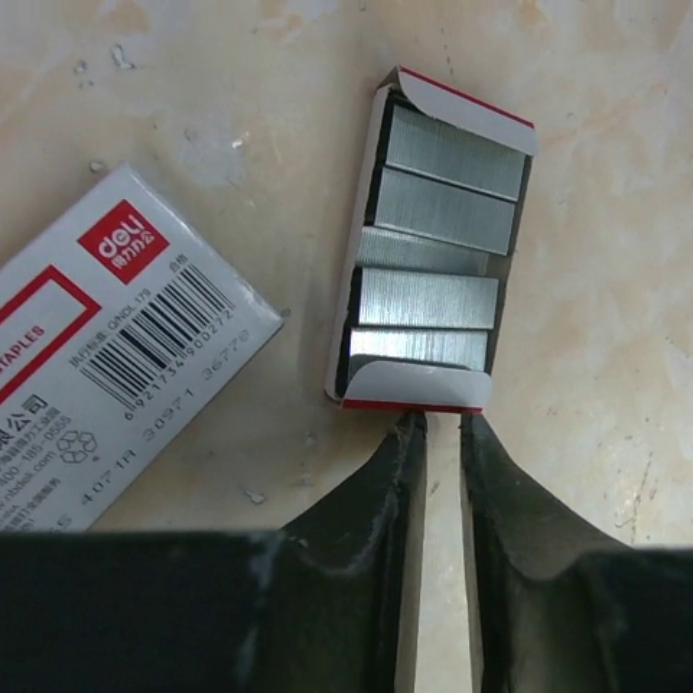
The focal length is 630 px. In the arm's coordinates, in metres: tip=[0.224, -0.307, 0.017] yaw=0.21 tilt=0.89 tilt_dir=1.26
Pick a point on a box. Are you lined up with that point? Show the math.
Box: pixel (16, 417)
Where the gripper would land, going straight down: (427, 421)
Offset right in the picture: about -0.083 m
Offset up in the picture: about 0.015 m
Picture right, in the arm's axes = (cos(yaw), sin(yaw)) = (cos(0.21), sin(0.21)) = (0.978, 0.208)
Picture up, in the arm's axes = (-sin(yaw), cos(yaw)) = (-0.208, 0.978)
Move = offset right * picture right + offset up * picture up = -0.083 * (0.978, 0.208) + 0.015 * (-0.208, 0.978) = (-0.084, -0.003) m
Target = tip + move = (0.224, -0.307) + (-0.084, -0.003) = (0.140, -0.310) m
Length of the move = sqrt((-0.084)^2 + (-0.003)^2) = 0.084 m
Lined up (within 0.02 m)? 0.084 >= 0.02, so no
